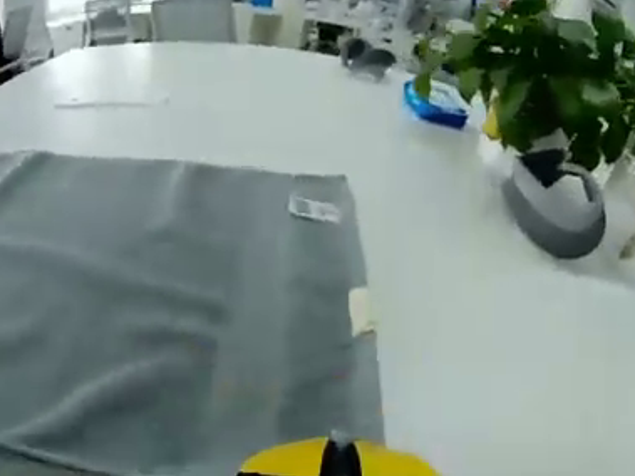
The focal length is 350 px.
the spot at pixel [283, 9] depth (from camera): 2566 millimetres
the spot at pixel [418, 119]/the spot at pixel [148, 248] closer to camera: The spot at pixel [148, 248]
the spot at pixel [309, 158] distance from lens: 410 millimetres
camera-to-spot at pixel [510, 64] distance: 369 millimetres
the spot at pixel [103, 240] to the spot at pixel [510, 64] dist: 490 millimetres
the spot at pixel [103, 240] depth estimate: 253 millimetres
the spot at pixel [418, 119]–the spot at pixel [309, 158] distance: 316 millimetres
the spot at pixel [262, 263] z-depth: 263 millimetres
